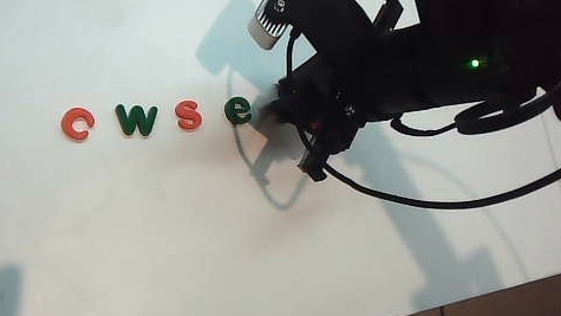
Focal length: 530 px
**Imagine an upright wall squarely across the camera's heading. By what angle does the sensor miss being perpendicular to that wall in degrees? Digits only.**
30

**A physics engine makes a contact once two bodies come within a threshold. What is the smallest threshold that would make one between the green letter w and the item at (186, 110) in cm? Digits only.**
1.5

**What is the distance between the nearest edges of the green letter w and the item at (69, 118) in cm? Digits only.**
1.7

